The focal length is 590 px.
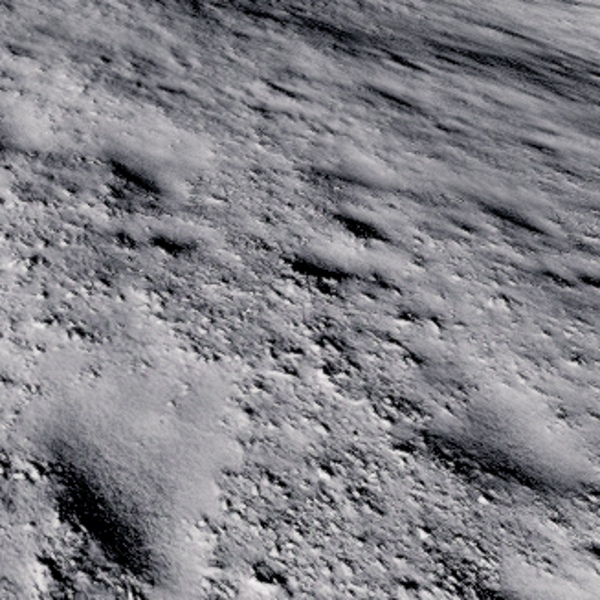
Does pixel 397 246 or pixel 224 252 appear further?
pixel 397 246

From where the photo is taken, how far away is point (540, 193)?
8.12 m

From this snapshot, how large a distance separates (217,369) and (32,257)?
1.95 metres

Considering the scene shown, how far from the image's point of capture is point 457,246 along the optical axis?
252 inches

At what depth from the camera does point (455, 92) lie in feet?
38.6

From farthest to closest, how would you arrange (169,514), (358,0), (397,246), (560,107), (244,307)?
(358,0), (560,107), (397,246), (244,307), (169,514)

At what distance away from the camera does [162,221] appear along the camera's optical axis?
5607mm

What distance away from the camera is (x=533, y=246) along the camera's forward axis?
6.77m

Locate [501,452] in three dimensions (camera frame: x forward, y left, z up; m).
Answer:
(4.11, -1.28, -1.02)

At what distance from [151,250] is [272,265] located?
1.10 meters

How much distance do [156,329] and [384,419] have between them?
1754 millimetres

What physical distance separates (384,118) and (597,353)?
5379 mm

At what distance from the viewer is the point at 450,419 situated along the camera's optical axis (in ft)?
14.0

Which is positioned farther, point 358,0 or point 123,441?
point 358,0

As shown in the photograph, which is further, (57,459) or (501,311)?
(501,311)

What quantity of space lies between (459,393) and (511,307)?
57.2 inches

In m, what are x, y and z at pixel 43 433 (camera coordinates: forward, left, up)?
(3.31, 1.57, -0.82)

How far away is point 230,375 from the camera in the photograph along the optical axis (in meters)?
4.12

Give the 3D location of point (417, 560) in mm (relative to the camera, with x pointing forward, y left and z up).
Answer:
(3284, -620, -1436)

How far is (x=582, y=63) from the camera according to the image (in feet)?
56.2

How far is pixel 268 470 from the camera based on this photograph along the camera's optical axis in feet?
11.6

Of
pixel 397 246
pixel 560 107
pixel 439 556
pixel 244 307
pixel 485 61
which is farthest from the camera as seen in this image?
pixel 485 61

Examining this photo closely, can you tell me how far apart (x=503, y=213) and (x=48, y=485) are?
5.96m
